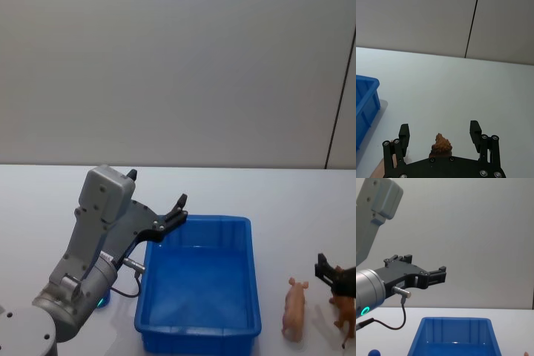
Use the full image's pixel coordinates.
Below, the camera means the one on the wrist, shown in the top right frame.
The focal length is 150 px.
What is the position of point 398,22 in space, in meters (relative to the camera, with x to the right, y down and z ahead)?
(-0.150, -0.215, 0.459)

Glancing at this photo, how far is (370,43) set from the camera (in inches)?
20.08

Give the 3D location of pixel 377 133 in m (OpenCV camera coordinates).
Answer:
(-0.134, 0.089, 0.282)

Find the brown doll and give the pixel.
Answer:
[442, 143]

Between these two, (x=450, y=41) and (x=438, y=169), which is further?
(x=450, y=41)

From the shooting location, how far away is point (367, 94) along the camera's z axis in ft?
0.850

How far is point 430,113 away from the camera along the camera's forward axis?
336 mm

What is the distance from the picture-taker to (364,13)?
446 mm

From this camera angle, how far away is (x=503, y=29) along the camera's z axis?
0.459 m

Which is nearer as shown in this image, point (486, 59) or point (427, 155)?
point (427, 155)

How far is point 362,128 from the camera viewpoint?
25.6 centimetres

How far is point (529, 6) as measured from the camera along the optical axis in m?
0.415

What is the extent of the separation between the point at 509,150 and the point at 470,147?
7.7cm

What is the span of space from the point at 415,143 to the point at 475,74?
285mm

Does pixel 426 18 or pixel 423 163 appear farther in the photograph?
pixel 426 18

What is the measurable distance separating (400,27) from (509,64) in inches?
15.26

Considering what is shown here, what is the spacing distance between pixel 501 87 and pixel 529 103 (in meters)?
0.082

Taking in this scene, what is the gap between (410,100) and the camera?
35.8cm
